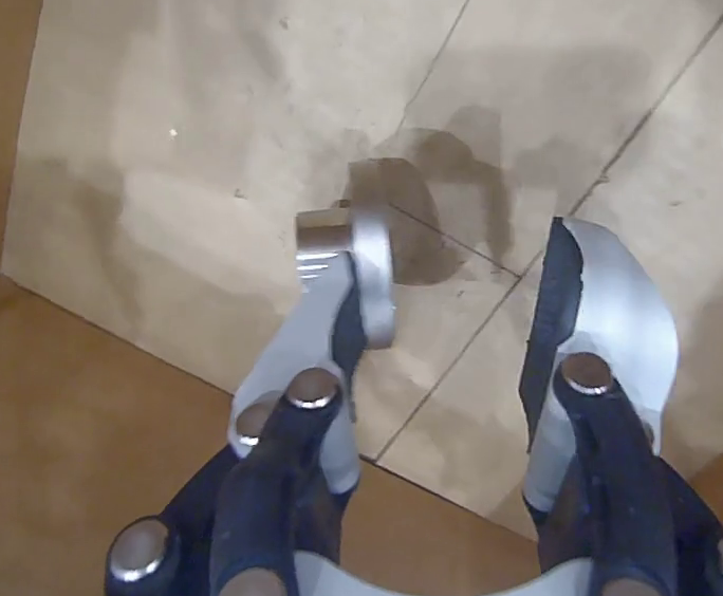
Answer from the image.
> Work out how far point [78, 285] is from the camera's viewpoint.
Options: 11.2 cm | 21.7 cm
21.7 cm
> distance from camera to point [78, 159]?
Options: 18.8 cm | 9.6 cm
18.8 cm
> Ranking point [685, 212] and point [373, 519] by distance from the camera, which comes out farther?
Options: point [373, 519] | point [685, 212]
point [373, 519]
